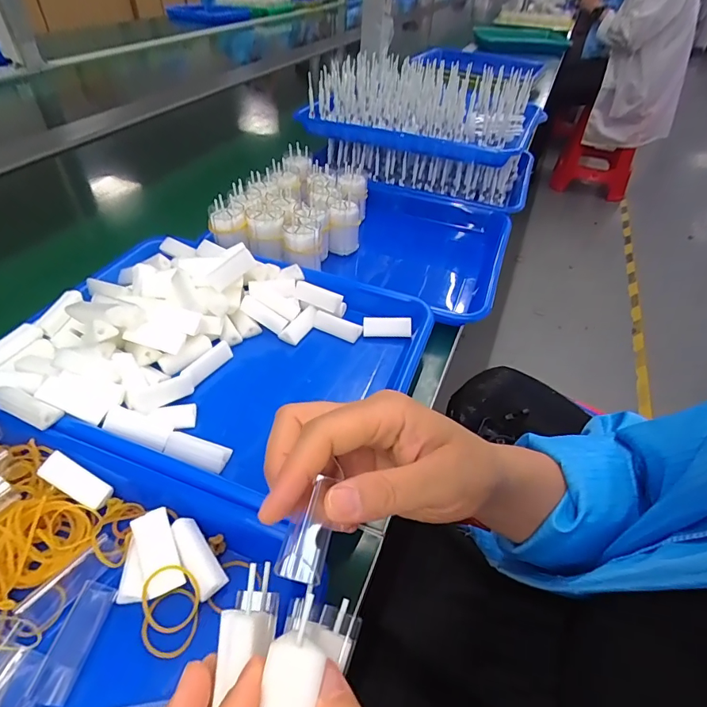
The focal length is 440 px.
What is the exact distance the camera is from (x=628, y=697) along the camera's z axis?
213mm

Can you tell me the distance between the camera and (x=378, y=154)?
64.9 cm

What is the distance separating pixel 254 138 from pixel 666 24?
174.1 centimetres

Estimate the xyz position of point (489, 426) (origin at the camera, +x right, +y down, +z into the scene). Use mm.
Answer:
(209, 112, 679)

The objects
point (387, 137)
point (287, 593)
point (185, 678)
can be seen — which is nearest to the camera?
point (185, 678)

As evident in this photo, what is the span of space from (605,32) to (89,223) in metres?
2.313

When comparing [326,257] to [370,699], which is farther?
[326,257]

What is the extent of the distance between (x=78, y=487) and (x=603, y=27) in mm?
2650

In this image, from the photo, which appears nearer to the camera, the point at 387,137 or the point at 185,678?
the point at 185,678

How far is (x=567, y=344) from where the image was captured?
1707mm

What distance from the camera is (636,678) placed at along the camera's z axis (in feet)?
0.692

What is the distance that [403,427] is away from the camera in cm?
21.0

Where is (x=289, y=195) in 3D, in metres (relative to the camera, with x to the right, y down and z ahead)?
(-0.074, -0.183, 0.513)

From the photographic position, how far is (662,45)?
185.8 cm

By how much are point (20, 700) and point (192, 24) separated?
2.808 metres

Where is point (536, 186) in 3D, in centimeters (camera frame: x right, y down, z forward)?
(105.4, -96.2, 255.1)

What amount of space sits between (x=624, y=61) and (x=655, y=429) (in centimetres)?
241.3

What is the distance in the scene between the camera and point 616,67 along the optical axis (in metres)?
2.011

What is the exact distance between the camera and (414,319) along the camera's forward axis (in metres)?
0.430

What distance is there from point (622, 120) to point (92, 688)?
277.5 cm

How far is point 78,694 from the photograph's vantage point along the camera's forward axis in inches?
8.92

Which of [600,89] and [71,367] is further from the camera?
[600,89]

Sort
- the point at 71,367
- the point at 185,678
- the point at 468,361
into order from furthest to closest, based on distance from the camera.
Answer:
the point at 468,361 → the point at 71,367 → the point at 185,678
